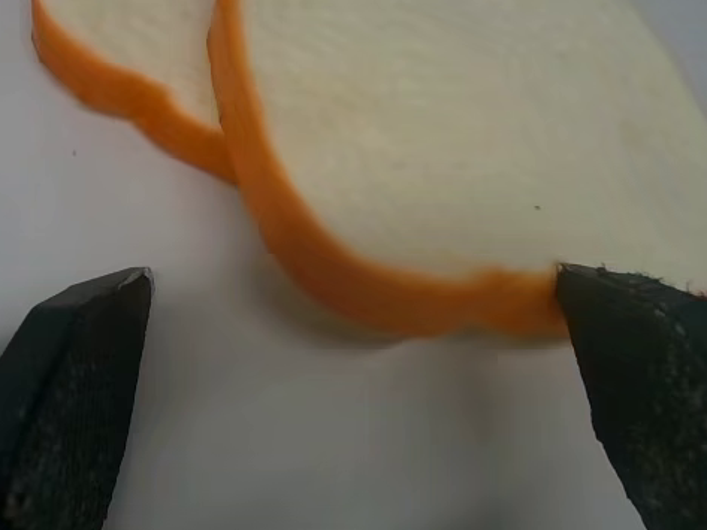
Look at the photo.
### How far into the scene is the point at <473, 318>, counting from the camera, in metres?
0.111m

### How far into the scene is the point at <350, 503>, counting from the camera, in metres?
0.104m

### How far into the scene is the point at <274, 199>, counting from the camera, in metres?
0.098m

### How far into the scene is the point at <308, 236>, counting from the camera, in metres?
0.095m

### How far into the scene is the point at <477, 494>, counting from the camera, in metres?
0.111m

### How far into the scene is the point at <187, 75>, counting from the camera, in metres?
0.116m

